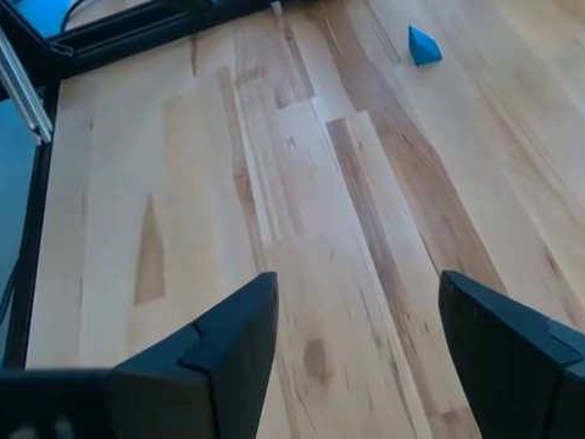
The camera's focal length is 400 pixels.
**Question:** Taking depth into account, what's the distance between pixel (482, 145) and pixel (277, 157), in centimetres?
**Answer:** 19.5 cm

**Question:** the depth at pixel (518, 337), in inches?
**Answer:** 2.6 in

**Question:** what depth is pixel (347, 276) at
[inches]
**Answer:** 12.8 in

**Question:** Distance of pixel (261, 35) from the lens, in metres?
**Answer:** 0.499 m

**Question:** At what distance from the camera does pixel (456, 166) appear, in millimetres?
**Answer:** 345 mm

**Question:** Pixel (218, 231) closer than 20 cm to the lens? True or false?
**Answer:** False

